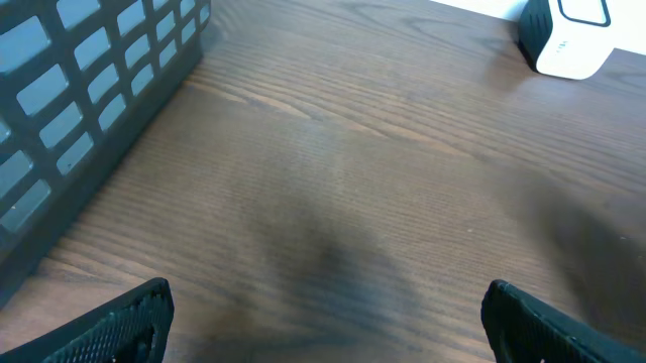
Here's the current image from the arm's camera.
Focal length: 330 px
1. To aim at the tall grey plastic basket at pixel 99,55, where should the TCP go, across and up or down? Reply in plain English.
Needs 119 mm left and 57 mm up to point at the tall grey plastic basket at pixel 99,55.
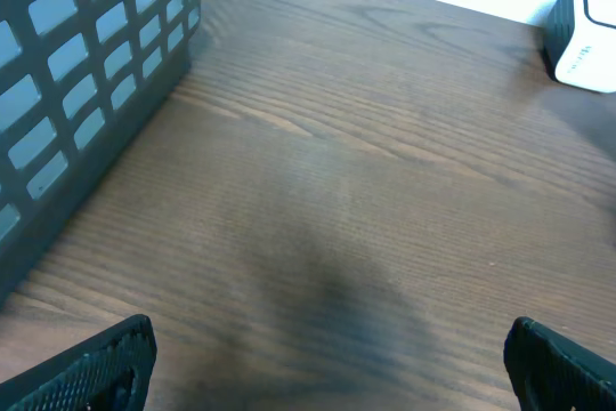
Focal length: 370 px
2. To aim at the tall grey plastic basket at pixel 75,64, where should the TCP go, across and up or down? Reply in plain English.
Needs 117 mm left and 56 mm up to point at the tall grey plastic basket at pixel 75,64.
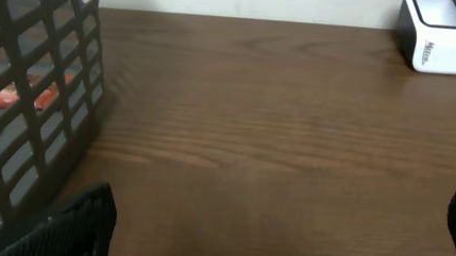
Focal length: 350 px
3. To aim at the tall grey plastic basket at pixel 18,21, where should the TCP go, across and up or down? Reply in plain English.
Needs 145 mm left and 18 mm up to point at the tall grey plastic basket at pixel 18,21.
